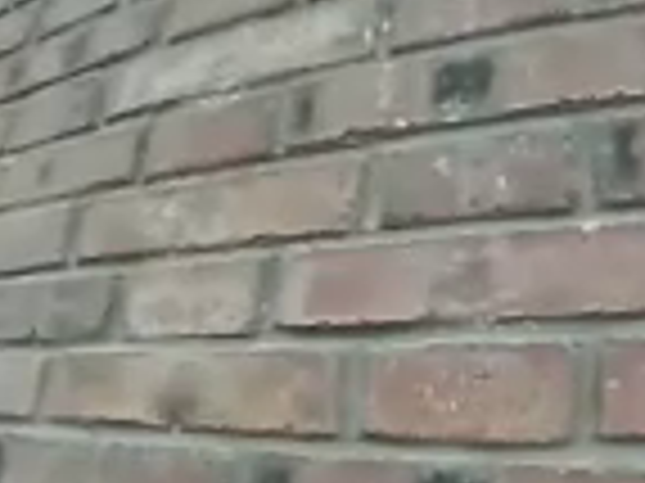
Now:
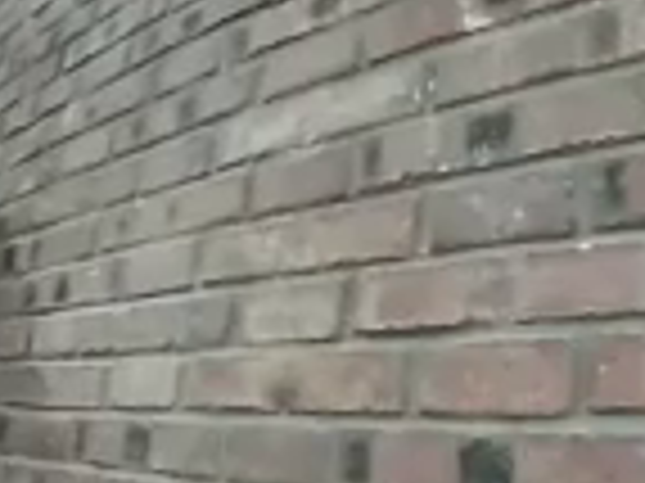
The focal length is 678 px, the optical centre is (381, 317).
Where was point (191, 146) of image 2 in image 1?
[77, 94]
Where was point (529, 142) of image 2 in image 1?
[515, 95]
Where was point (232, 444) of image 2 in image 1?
[106, 468]
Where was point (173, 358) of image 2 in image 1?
[36, 354]
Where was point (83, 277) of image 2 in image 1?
out of view
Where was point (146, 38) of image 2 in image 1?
out of view
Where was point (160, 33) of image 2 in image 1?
out of view
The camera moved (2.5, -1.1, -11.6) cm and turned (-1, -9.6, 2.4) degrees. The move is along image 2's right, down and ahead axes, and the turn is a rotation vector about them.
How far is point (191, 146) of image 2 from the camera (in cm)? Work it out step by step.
Match in image 1: (77, 94)
Lens distortion: too large to triangulate
Estimated depth ≈ 67.5 cm
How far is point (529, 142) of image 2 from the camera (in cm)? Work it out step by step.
Match in image 1: (515, 95)
Lens distortion: too large to triangulate
Estimated depth ≈ 46.0 cm
